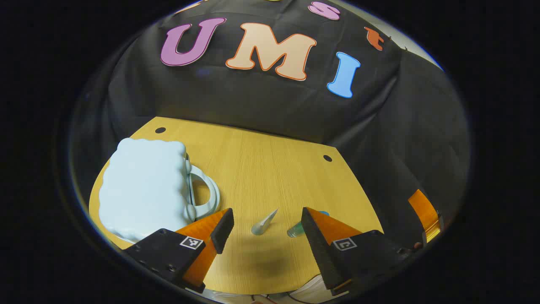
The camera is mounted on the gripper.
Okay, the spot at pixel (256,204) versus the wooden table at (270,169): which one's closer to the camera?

The spot at pixel (256,204).

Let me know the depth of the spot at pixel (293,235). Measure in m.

0.280 metres.

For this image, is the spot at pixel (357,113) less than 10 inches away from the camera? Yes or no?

No.

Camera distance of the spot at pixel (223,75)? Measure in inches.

18.3 inches.

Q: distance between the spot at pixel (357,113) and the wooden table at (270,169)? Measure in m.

0.591 metres.

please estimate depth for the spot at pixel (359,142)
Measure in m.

0.634 metres.

